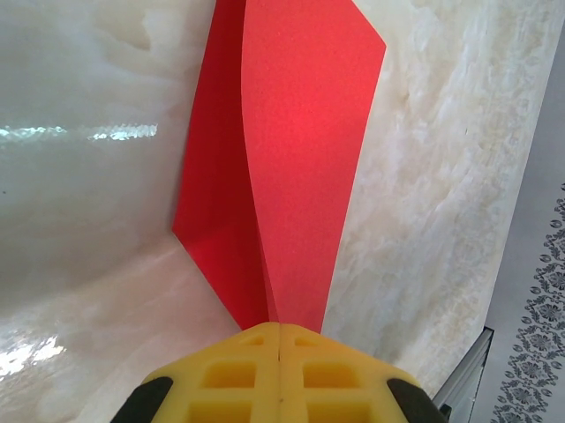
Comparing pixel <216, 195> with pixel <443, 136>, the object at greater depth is pixel <443, 136>.
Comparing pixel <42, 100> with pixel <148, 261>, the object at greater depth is pixel <148, 261>.
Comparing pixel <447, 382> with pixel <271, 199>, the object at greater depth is pixel <447, 382>.
